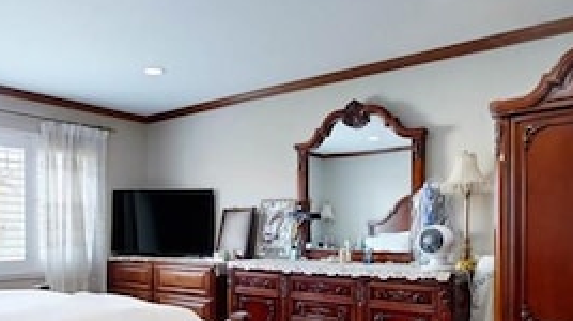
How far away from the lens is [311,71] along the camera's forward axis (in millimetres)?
4137

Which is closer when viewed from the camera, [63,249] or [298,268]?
[298,268]

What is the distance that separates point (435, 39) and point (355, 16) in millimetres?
668

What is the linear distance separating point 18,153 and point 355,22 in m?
3.00

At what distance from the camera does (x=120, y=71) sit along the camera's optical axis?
156 inches

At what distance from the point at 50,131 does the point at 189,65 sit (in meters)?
1.58

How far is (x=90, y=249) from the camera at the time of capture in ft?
15.4

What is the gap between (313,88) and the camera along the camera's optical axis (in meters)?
4.35

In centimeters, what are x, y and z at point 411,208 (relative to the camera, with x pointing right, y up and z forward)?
(84, -35, 376)

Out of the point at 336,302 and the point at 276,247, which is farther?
the point at 276,247

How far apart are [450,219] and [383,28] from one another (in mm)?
1290

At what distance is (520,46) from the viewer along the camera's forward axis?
3.48m

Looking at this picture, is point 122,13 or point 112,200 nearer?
point 122,13

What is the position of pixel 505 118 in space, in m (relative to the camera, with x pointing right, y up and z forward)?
(1.08, 0.19, 2.85)

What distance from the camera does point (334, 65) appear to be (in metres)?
4.00

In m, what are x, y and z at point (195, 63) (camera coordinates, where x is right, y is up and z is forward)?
(-0.66, 0.67, 3.84)

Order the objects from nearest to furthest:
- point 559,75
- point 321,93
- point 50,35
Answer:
1. point 559,75
2. point 50,35
3. point 321,93

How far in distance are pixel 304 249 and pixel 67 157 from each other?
7.52ft

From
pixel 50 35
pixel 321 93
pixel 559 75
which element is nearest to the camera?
pixel 559 75

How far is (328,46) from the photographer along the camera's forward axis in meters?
3.60

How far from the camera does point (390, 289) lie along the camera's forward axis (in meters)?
3.28

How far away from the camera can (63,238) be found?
4497 millimetres

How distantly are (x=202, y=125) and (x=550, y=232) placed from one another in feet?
10.6
